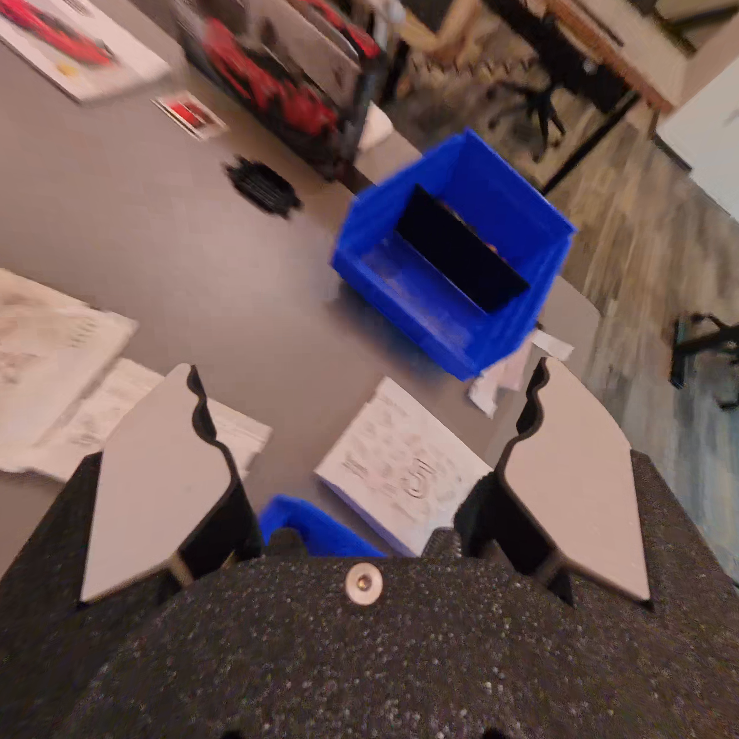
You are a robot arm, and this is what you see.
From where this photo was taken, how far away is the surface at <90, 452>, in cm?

24.1 cm or so.

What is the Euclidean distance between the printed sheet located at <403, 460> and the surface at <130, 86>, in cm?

About 54.8 cm apart.

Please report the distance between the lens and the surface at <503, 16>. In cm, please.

I'd say 116.5 cm.

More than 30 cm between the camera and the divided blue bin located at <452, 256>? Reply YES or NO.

YES.

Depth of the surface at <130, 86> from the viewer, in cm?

About 37.6 cm.

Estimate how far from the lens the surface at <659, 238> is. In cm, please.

Looks like 243.4 cm.

